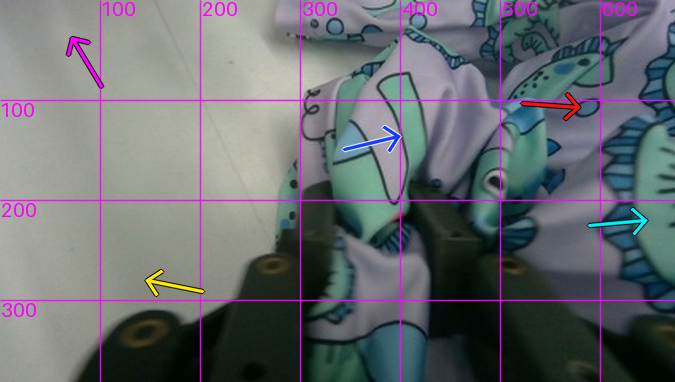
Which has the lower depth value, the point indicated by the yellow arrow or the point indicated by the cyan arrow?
point indicated by the cyan arrow

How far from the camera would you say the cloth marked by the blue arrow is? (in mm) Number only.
79

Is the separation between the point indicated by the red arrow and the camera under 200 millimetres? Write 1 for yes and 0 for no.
1

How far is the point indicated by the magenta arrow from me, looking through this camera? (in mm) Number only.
130

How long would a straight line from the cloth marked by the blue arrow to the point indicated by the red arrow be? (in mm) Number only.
59

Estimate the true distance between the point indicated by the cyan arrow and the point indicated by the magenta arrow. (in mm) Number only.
184

